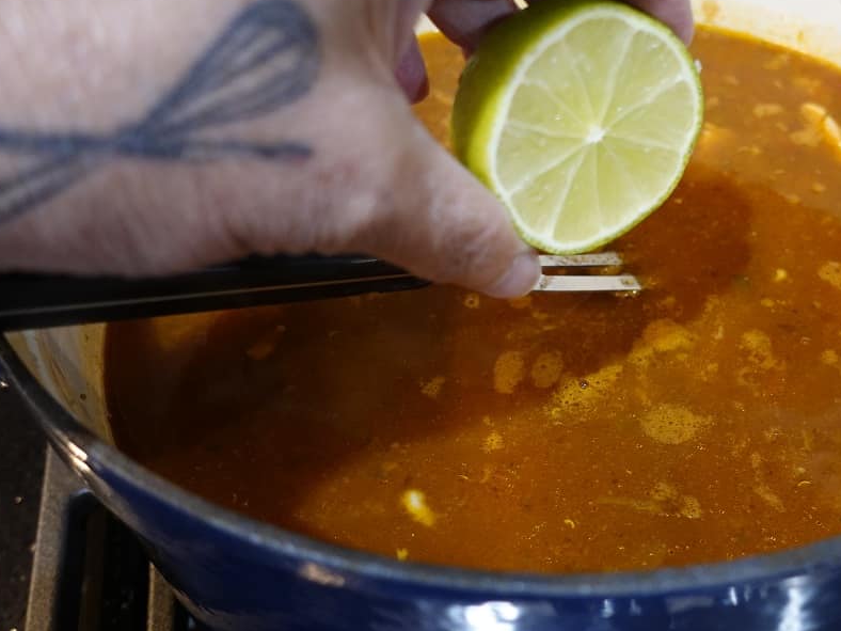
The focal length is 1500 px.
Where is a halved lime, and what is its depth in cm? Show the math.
Location: (577, 119)
Endpoints: (532, 243), (621, 5)
Size in the image = sqrt((621 - 532)^2 + (243 - 5)^2) = 254 px
Physical size: about 5.0 cm
Distance from the camera = focal length * physical size / size in the image = 1500 * 5.0 / 254 = 29.5 cm
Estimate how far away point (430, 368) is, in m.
0.33
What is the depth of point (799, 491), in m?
0.30
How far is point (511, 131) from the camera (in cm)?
28.4
